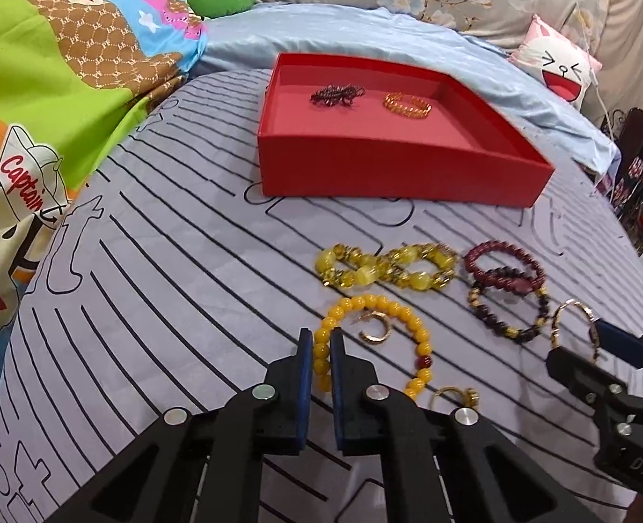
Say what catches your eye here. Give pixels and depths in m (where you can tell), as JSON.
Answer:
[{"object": "red bead bracelet", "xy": [503, 269]}, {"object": "striped bed cover", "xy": [171, 285], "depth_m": 0.147}, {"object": "dark bead bracelet", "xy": [507, 318]}, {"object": "small gold hoop earring", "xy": [374, 330]}, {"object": "yellow bead bracelet", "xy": [414, 327]}, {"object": "red tray", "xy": [395, 177], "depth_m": 0.182}]

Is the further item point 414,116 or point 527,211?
point 414,116

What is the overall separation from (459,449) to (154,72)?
1.554 ft

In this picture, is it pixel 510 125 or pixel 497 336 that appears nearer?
pixel 497 336

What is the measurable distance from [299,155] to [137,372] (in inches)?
5.95

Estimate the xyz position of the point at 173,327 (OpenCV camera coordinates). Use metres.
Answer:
(-0.077, 0.035, 0.133)

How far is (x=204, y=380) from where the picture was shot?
120mm

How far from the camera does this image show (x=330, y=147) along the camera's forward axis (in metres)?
0.161

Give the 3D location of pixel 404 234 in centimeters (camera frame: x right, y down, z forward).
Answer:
(5.4, -1.8, 18.3)

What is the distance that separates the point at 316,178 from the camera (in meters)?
0.180

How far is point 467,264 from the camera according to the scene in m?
0.166

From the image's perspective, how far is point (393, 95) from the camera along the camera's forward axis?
318mm

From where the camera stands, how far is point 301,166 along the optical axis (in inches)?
6.73

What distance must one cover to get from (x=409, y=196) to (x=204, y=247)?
144 millimetres

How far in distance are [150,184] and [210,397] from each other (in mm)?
170

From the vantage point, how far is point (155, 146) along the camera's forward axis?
0.228 metres

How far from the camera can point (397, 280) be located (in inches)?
6.27

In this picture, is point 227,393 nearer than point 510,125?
Yes
